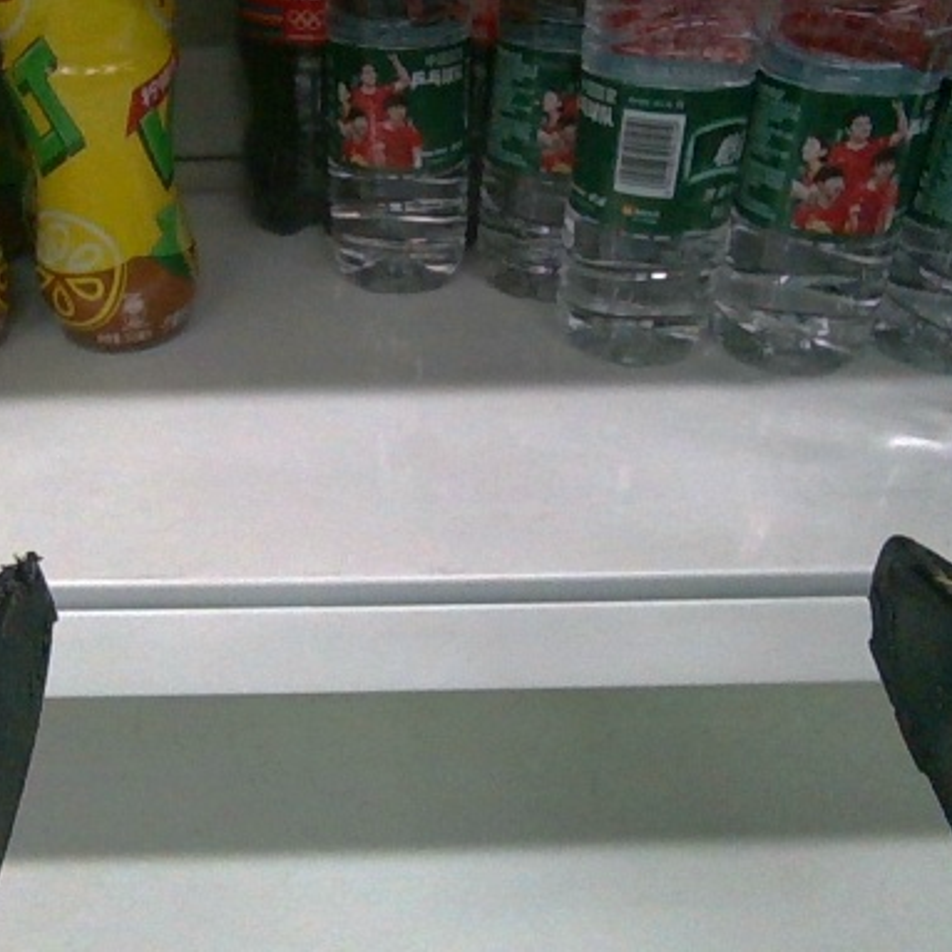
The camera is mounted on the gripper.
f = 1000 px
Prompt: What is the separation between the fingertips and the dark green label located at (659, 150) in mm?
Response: 295 mm, roughly.

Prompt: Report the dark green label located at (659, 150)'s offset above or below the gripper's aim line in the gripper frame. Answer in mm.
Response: The gripper should go 41 mm down.

